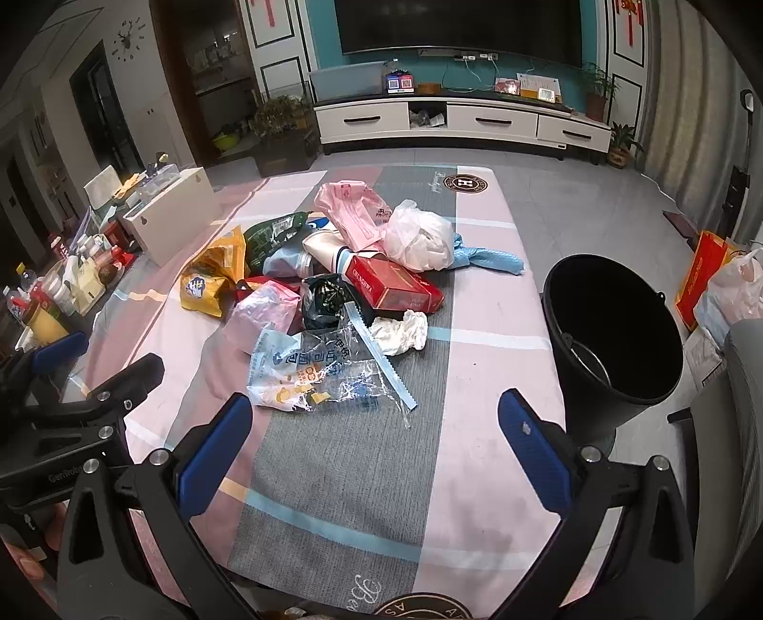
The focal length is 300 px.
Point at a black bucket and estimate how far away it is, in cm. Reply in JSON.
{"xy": [615, 334], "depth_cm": 35.9}
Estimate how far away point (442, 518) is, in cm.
18.1
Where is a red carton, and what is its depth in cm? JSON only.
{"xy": [396, 286], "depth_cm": 26.1}
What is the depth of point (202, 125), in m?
2.12
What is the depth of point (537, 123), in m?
1.39
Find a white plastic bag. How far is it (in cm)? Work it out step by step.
Location: (422, 236)
Edge pixels: (387, 222), (453, 258)
Size in the image = sqrt((453 - 387)^2 + (258 - 222)^2) = 75 px
Physical size: about 7.9 cm
Depth = focal length * physical size / size in the image = 300 * 7.9 / 75 = 31.6 cm
